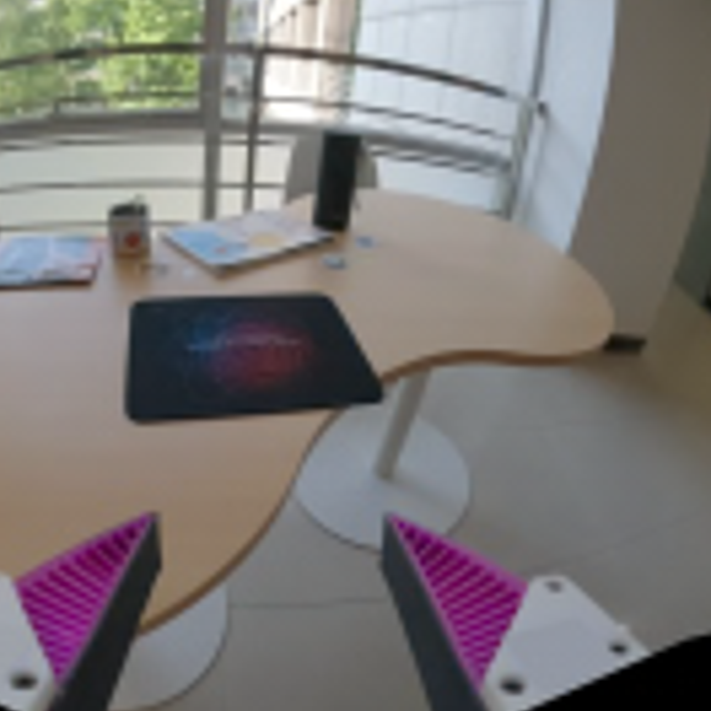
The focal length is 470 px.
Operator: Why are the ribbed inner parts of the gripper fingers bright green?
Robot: They aren't green; the ribbed parts are magenta.
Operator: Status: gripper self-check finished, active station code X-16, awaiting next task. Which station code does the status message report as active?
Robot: The active station code is X-16.
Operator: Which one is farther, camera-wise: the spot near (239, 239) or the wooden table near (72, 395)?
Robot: the spot near (239, 239)
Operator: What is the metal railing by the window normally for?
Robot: It is normally there to keep people from falling over the edge.
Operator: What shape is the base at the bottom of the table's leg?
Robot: It is a flat, round disc.
